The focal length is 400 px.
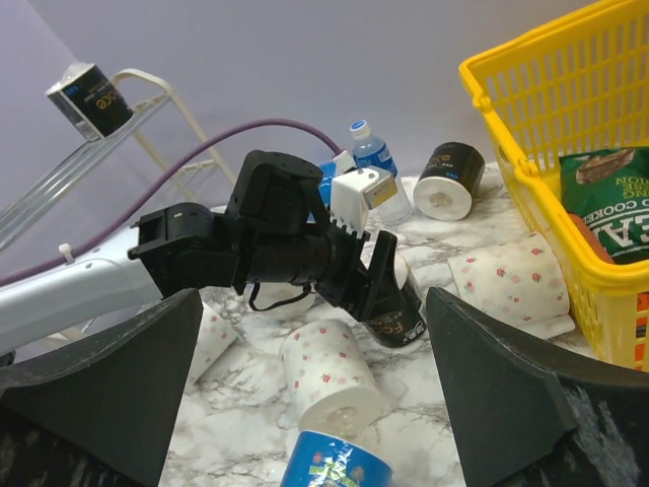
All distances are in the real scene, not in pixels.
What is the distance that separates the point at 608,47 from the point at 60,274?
2.380ft

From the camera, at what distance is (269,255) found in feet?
1.21

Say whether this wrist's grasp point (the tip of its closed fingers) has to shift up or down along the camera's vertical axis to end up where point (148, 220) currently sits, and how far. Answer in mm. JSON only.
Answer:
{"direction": "up", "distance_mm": 42}

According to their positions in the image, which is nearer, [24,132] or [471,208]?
[471,208]

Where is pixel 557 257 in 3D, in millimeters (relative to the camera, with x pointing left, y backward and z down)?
(-257, -442, 13)

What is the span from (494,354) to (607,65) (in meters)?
0.67

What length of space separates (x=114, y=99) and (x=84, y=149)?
10.2 cm

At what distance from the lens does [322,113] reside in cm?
82.6

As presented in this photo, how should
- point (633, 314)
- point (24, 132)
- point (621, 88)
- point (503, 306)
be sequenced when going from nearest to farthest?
1. point (633, 314)
2. point (503, 306)
3. point (621, 88)
4. point (24, 132)

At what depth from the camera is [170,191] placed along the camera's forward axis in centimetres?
107.9

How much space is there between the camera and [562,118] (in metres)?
0.62

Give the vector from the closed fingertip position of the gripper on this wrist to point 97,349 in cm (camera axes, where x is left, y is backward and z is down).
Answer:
(4.6, 6.0, 0.4)

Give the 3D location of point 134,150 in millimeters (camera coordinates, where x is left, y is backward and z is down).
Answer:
(489, -1003, -241)

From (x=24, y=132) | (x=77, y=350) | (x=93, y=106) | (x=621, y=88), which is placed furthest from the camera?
(x=24, y=132)

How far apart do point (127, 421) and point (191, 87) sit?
3.001ft

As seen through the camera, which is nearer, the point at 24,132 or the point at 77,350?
the point at 77,350

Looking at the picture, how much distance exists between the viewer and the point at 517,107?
0.61 meters

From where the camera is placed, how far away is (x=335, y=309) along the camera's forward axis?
0.68 metres

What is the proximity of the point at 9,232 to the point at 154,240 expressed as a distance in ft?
1.16

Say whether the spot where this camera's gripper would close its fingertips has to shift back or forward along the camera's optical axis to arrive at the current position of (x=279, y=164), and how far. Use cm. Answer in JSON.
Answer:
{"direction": "forward", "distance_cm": 19.4}

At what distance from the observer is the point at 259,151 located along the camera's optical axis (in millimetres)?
352

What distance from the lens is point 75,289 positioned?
326 mm

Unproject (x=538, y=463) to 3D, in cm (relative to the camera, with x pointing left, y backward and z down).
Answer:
(-3.8, -7.1, 3.9)

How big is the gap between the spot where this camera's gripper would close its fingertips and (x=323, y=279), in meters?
0.27

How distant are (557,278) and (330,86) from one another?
0.54 metres

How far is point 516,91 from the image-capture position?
0.60 metres

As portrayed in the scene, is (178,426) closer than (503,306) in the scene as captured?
No
